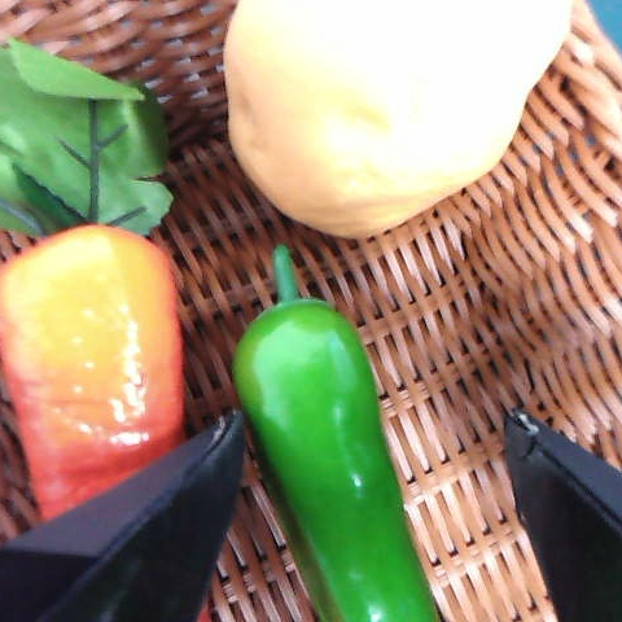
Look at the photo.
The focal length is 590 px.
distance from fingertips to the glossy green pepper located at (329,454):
1 cm.
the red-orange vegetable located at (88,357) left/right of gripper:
Left.
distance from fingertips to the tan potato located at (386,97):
7 cm.
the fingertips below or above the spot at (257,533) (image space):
Above.
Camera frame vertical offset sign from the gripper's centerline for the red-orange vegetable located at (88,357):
Up.
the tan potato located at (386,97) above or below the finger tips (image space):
Above.
